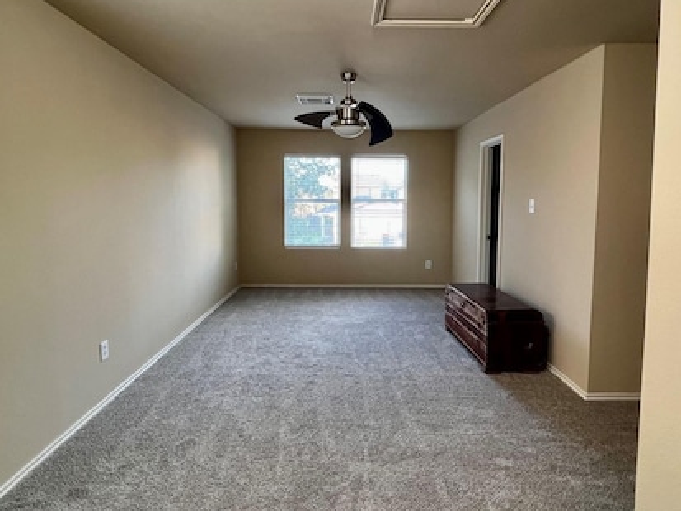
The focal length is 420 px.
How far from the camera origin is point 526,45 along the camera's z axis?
2.69 meters

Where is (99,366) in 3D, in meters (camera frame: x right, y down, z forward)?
(-1.55, 0.71, 2.78)

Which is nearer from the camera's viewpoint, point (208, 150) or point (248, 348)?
point (248, 348)

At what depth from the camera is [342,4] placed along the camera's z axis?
2.12m

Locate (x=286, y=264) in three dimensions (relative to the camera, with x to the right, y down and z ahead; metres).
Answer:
(-0.85, 0.12, 6.66)

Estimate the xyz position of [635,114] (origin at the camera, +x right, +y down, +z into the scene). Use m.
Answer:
(1.96, -0.95, 2.75)

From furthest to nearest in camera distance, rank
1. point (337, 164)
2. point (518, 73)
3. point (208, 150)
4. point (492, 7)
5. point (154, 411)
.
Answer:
point (337, 164) > point (208, 150) > point (518, 73) > point (154, 411) > point (492, 7)

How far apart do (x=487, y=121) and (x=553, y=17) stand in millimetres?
2728

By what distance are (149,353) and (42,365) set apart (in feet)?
4.12

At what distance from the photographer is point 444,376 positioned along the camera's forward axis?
3.35m

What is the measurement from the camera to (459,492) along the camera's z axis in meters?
2.04

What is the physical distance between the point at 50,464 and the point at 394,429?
184 cm

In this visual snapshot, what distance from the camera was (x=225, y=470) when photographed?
219cm

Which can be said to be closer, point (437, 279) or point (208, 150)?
point (208, 150)

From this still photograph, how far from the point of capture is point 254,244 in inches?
259

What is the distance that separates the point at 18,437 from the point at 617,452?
3.08 meters

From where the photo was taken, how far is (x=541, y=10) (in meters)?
2.18

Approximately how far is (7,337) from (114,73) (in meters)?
1.82

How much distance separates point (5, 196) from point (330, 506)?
2044 mm

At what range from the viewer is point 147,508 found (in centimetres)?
192

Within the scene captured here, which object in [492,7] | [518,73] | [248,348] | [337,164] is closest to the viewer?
[492,7]

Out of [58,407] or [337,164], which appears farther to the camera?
[337,164]

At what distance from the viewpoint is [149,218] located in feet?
11.2
